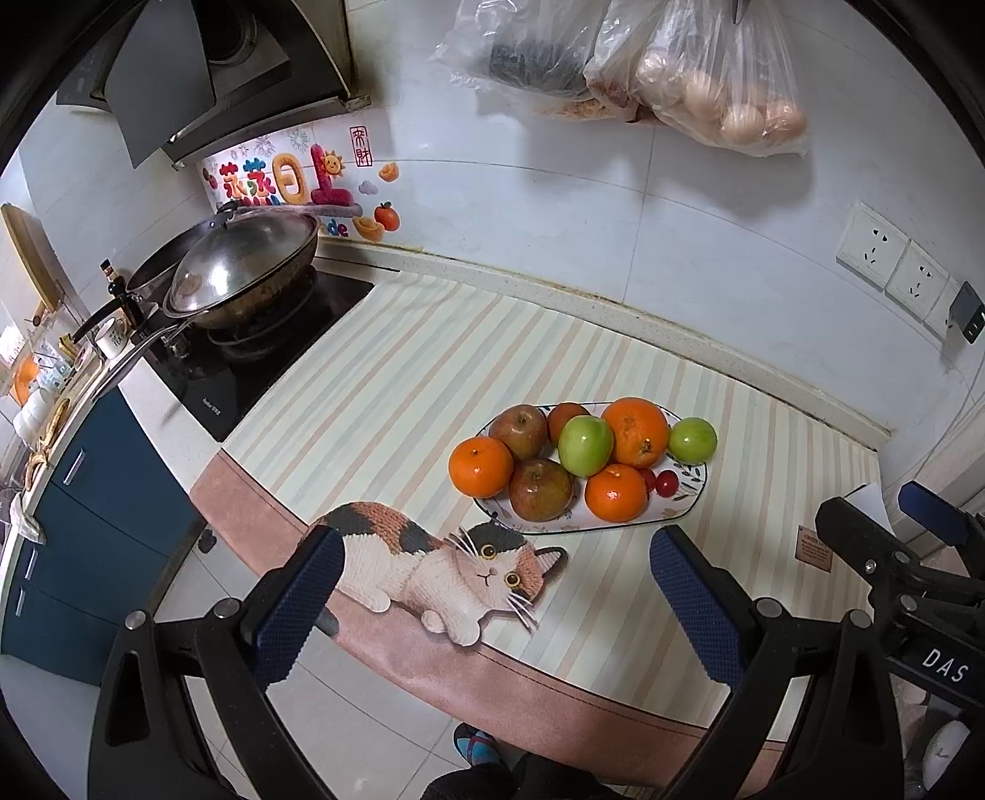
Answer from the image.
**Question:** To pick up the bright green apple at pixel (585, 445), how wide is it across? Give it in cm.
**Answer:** 5.4 centimetres

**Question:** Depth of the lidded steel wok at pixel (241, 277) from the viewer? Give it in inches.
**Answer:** 17.4 inches

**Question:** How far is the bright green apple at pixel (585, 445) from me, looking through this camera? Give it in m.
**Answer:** 0.349 metres

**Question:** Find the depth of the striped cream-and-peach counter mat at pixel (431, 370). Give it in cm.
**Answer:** 53.0 centimetres

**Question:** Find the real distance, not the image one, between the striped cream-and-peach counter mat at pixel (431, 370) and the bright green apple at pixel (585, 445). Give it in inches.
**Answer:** 10.6 inches

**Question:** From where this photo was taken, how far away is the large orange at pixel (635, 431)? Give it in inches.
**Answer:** 14.4 inches

